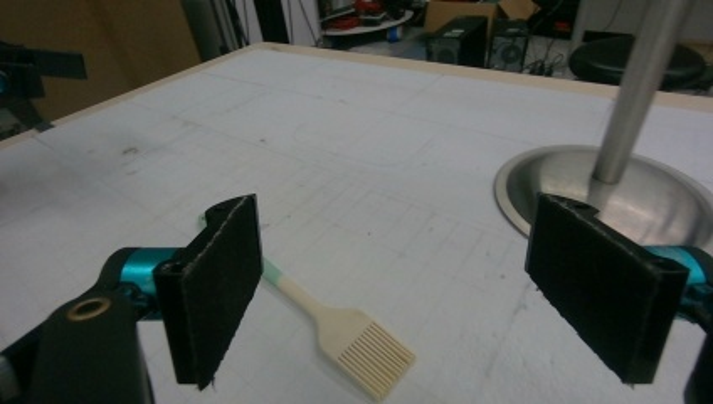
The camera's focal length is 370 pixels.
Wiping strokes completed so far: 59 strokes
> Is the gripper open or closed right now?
It's open.
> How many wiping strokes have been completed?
59 strokes
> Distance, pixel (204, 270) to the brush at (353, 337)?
~14.4 cm
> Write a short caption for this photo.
Robot gripper above a pastry brush on a white table
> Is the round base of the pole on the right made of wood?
No, the round base looks like shiny metal.
